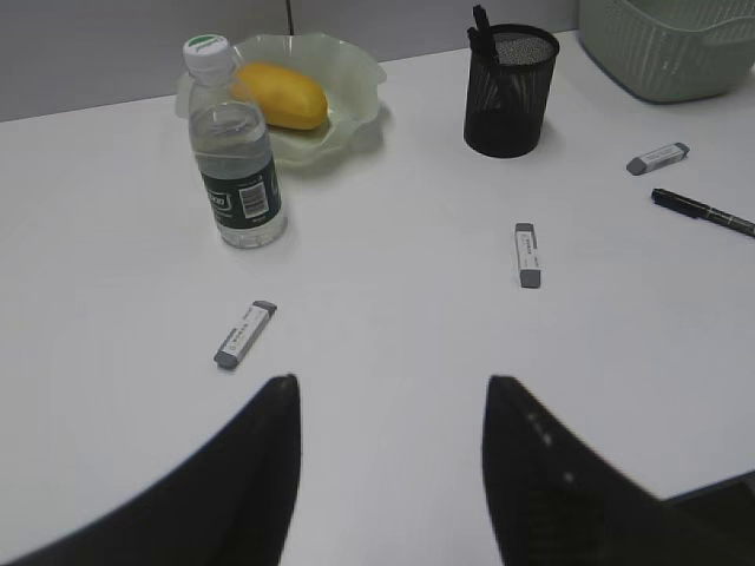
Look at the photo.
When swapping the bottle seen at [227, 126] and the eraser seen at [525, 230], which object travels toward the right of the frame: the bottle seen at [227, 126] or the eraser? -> The bottle
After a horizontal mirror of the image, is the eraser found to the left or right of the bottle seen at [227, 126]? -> Left
